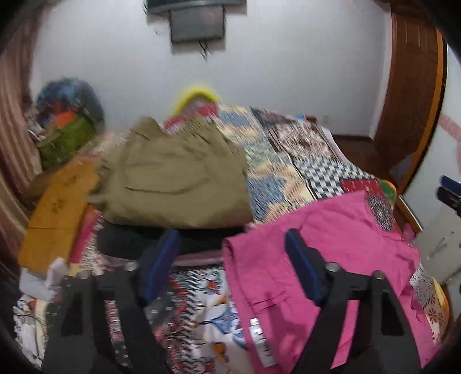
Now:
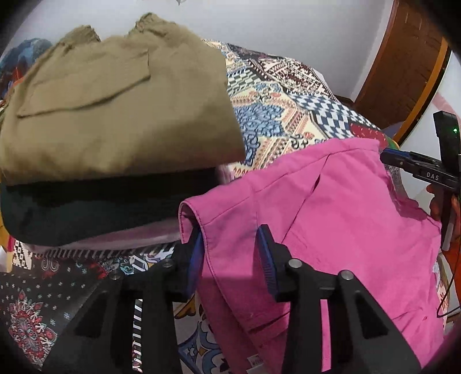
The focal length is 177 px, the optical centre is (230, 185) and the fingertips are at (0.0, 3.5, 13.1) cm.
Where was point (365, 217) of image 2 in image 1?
[340, 251]
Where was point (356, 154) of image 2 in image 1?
[336, 208]
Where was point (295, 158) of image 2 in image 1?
[288, 217]
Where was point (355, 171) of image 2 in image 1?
[333, 220]
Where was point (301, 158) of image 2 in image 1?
[291, 216]
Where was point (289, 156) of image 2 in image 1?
[285, 216]
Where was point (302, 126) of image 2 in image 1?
[298, 193]
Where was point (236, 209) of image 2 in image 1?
[252, 244]
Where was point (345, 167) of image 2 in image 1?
[323, 219]
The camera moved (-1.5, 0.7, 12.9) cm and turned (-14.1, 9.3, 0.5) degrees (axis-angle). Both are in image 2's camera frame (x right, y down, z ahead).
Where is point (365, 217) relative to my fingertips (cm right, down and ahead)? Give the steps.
Same point in image 1: (340, 251)
Lens distortion: too large to triangulate
Estimated depth ≈ 13.8 cm
Right of the camera ≈ 13.6 cm
Down from the camera ≈ 3.3 cm
Offset = (right, down, depth) − fingertips = (13.6, 3.3, 13.8) − (0.0, 3.5, 13.1) = (13.6, -0.2, 0.7) cm
Is that point where the fingertips would close? no
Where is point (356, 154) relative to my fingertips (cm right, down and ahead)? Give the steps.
Same point in image 1: (336, 208)
Lens distortion: too large to triangulate
Estimated depth ≈ 17.2 cm
Right of the camera ≈ 15.2 cm
Down from the camera ≈ -3.7 cm
Offset = (right, down, depth) − fingertips = (15.2, -3.7, 17.2) − (0.0, 3.5, 13.1) = (15.2, -7.2, 4.1) cm
Is that point where the fingertips would close? no
